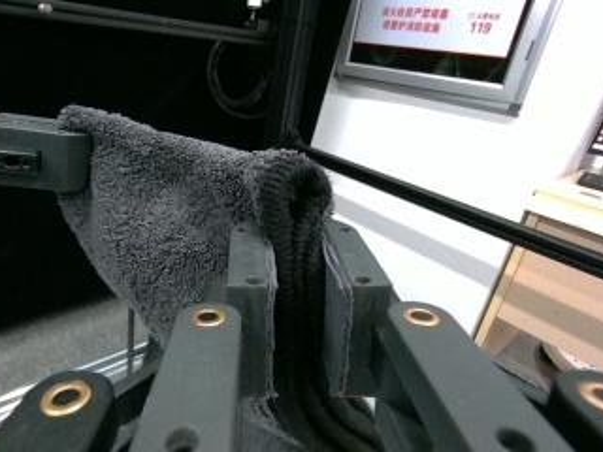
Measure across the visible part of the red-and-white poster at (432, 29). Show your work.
Actual span: about 47.9 cm
Endpoints: (357, 29), (515, 29)
Apparent span = 515 - 357 = 158 px
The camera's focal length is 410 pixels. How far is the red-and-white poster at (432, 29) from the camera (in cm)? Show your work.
Distance = focal length * actual span / apparent span = 410 * 47.9 / 158 = 124.3 cm
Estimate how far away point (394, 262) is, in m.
1.457
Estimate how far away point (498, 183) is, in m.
1.149
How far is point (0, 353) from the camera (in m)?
1.291
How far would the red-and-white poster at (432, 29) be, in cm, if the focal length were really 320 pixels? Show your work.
Distance = focal length * actual span / apparent span = 320 * 47.9 / 158 = 97.0 cm
